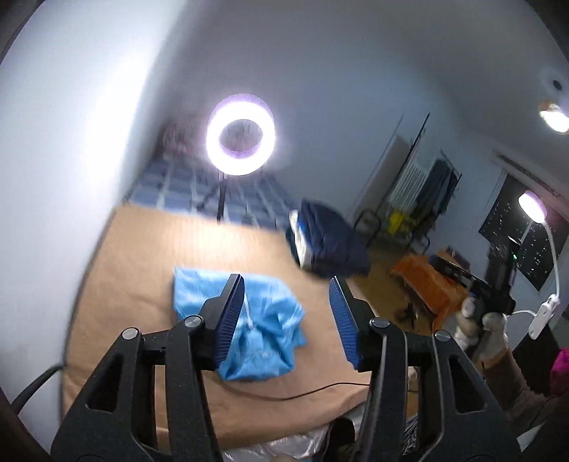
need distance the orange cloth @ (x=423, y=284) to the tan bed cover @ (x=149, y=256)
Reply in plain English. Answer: Taking depth into account, the orange cloth @ (x=423, y=284) and the tan bed cover @ (x=149, y=256) are 2.223 metres apart.
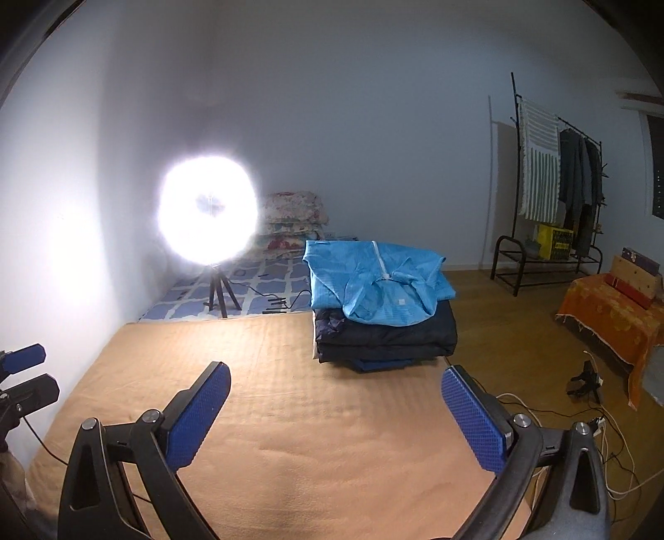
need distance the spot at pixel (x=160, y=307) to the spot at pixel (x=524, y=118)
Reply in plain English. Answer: Taking depth into account, the spot at pixel (x=160, y=307) and the spot at pixel (x=524, y=118) are 2.644 metres apart.
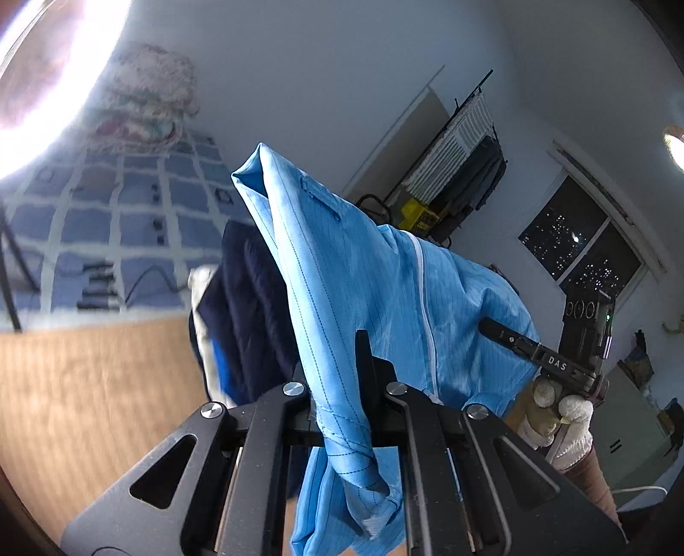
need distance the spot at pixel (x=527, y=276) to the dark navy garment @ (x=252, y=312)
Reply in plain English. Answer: Taking depth into account, the spot at pixel (x=527, y=276) and the dark navy garment @ (x=252, y=312) are 3.699 metres apart.
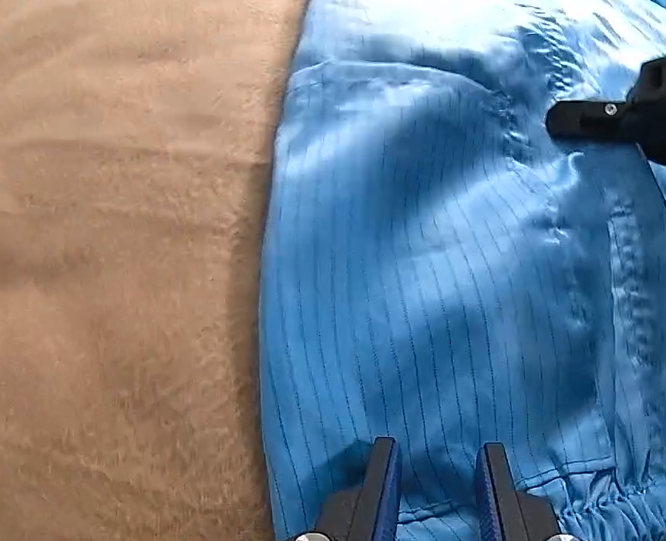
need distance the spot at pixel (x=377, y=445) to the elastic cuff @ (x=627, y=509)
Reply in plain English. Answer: Taking depth into account, the spot at pixel (x=377, y=445) and the elastic cuff @ (x=627, y=509) are 0.077 metres apart.
